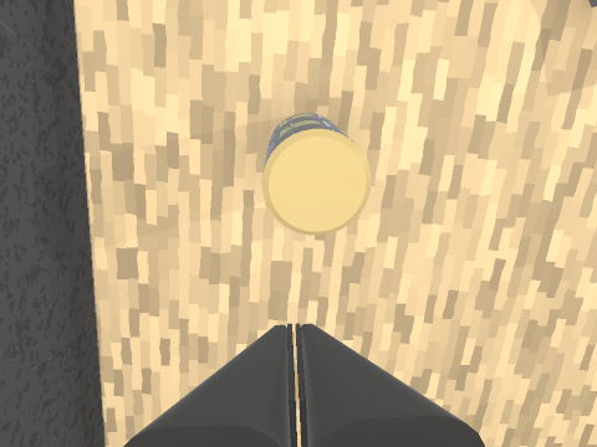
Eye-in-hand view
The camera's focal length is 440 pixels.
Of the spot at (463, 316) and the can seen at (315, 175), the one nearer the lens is the can seen at (315, 175).
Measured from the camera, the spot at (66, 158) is 40.1cm away.
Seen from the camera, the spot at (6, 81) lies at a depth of 30.4cm.
